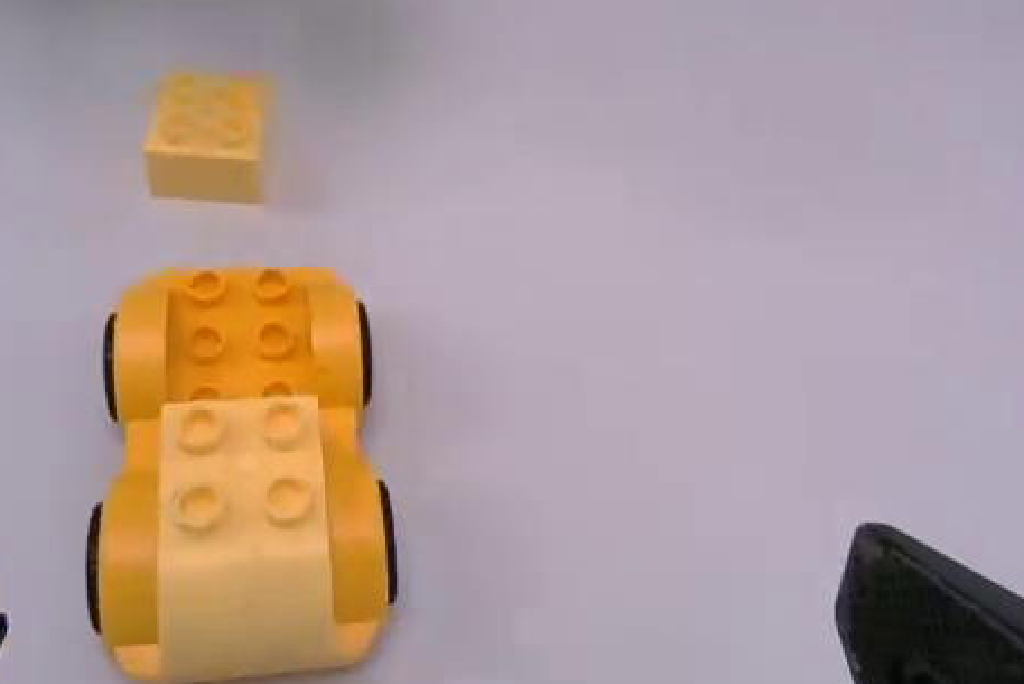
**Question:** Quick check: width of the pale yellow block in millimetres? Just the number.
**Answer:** 31

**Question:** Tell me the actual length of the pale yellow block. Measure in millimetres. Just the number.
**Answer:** 52

